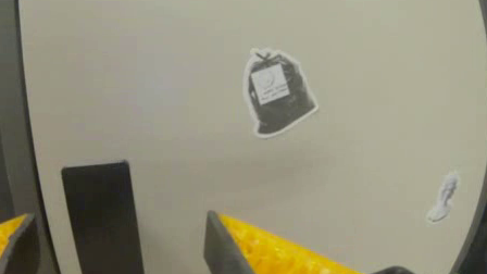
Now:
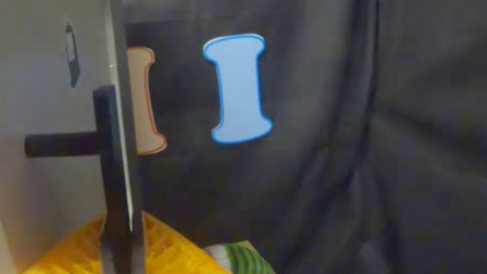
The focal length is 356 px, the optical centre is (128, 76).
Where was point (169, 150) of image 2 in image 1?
hidden
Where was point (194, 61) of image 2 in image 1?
hidden
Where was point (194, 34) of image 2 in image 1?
hidden
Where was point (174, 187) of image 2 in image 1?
hidden
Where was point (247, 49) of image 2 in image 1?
hidden
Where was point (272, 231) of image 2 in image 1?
hidden
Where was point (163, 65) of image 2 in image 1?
hidden
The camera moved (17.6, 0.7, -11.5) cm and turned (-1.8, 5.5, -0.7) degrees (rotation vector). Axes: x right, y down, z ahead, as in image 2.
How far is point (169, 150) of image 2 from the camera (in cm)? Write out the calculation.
Same point in image 1: hidden, so can't triangulate
Estimated depth: about 89.4 cm
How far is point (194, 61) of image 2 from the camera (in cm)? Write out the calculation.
Same point in image 1: hidden, so can't triangulate
Estimated depth: about 86.1 cm
